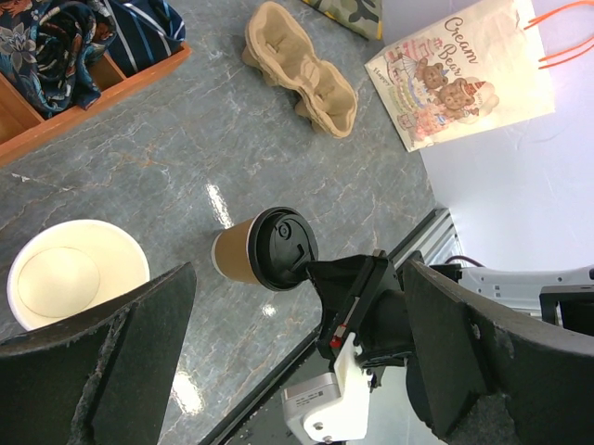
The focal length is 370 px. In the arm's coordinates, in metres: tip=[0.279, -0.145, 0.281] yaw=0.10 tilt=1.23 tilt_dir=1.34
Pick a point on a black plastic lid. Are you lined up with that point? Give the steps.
Black plastic lid: at (281, 247)
Going straight down, the gripper lands at: (107, 288)
Error right in the picture ≈ 0.128 m
Error up in the picture ≈ 0.041 m
Picture right, in the arm's axes = (cos(yaw), sin(yaw)) = (cos(0.10), sin(0.10)) = (0.995, 0.100)
Picture up, in the arm's axes = (-sin(yaw), cos(yaw)) = (-0.100, 0.995)
Move = error right × picture right + error up × picture up = 0.128 × (0.995, 0.100) + 0.041 × (-0.100, 0.995) = (0.123, 0.054) m
Target = tip + move = (0.279, -0.145) + (0.123, 0.054) = (0.402, -0.091) m
Length of the move = √(0.123² + 0.054²) = 0.134 m
Lined up (within 0.02 m)? 0.134 ≥ 0.02, so no
